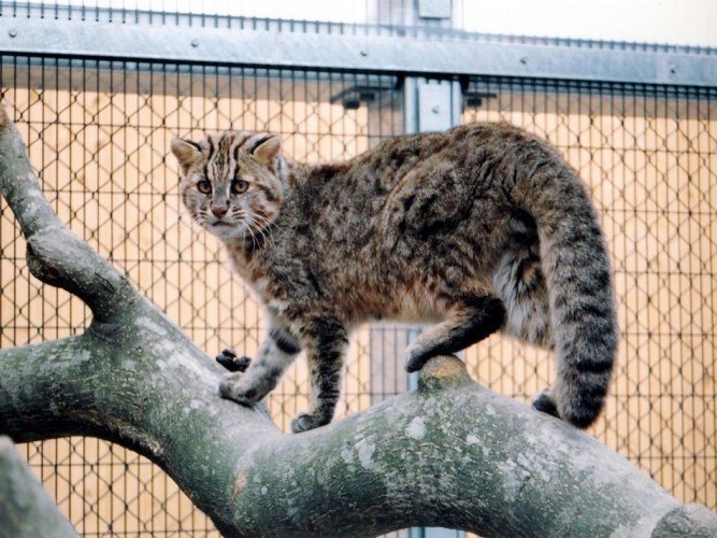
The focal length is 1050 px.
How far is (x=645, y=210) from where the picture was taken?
4.35m

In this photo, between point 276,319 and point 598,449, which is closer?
point 598,449

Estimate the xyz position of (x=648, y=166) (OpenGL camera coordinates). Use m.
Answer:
(1.23, 0.43, -4.45)

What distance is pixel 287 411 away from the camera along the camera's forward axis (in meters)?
4.03

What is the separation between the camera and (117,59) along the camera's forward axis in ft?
11.8

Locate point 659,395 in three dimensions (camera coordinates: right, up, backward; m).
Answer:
(1.26, -0.53, -4.42)

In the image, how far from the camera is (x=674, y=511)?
1703mm

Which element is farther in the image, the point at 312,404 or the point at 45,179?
the point at 45,179

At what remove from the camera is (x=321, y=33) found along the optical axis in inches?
146

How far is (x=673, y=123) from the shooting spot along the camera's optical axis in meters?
4.41

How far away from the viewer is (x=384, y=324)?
11.6ft

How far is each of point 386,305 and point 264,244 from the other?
455mm

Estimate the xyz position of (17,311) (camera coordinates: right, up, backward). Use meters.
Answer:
(-1.20, -0.15, -3.69)

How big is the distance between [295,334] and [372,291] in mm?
305

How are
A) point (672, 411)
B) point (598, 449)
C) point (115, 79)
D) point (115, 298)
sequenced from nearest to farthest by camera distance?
point (598, 449), point (115, 298), point (115, 79), point (672, 411)

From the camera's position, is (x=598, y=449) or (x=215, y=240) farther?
(x=215, y=240)

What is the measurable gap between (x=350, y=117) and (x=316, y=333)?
1.34 m

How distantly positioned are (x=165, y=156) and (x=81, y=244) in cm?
117

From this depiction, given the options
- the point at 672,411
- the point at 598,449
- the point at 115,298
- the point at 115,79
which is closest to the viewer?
the point at 598,449

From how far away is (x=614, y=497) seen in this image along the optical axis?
6.42 ft

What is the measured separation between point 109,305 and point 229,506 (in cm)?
63

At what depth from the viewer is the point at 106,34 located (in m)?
3.54

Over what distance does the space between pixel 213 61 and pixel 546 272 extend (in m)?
1.71
